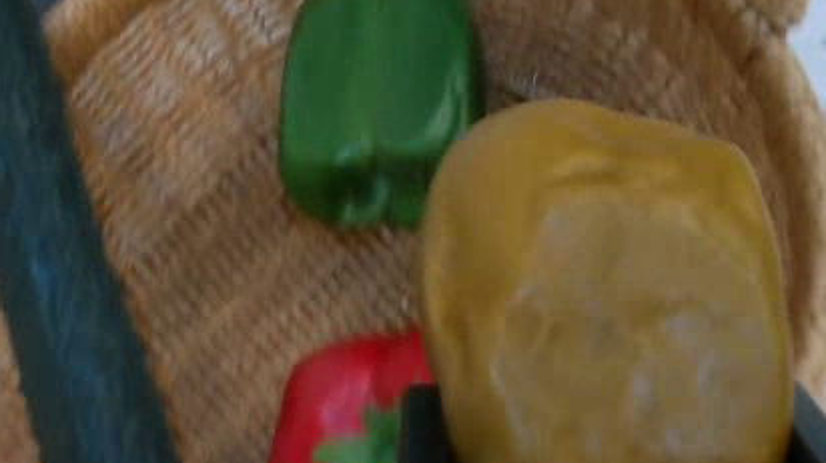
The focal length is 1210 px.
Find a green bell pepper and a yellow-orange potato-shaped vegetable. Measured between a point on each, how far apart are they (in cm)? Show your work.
Green bell pepper: pixel (379, 91), depth ≈ 37.6 cm
Yellow-orange potato-shaped vegetable: pixel (610, 355), depth ≈ 15.1 cm
Offset in the image plane ≈ 6.6 cm
Depth offset = 37.6 - 15.1 = 22.5 cm
Distance = √(offset in the image plane² + depth offset²) = √(6.6² + 22.5²) = 23.4 cm
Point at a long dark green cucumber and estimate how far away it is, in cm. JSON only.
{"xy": [37, 257], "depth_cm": 35.8}
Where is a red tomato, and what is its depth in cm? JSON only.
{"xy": [335, 415], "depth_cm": 34.3}
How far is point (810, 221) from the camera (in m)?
0.332
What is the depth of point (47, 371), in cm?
35.6
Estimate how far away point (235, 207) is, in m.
0.442
